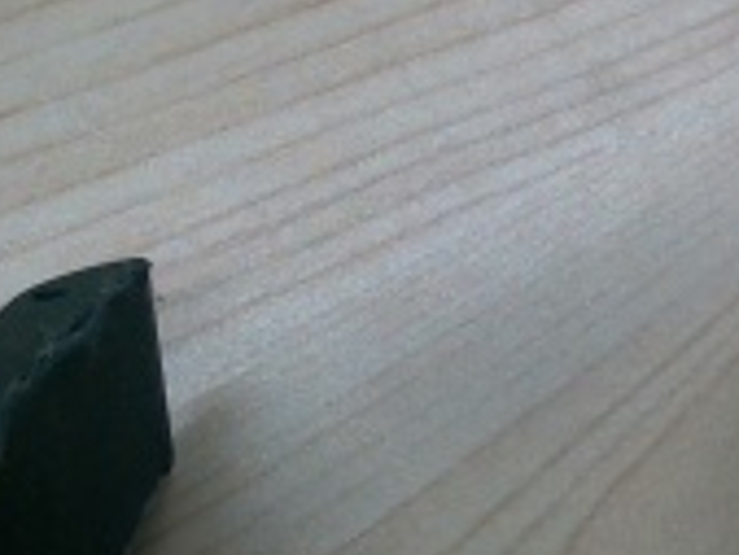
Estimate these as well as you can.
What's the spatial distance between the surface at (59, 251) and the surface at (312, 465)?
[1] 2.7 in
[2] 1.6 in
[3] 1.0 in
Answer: [2]
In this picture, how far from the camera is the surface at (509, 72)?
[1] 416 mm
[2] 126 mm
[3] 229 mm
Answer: [2]
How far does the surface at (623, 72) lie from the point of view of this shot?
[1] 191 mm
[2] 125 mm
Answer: [2]
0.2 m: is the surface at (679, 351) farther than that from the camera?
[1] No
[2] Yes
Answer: [1]
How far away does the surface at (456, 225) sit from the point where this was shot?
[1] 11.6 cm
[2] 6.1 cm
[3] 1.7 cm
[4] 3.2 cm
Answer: [1]
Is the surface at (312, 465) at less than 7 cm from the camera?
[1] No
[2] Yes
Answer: [1]
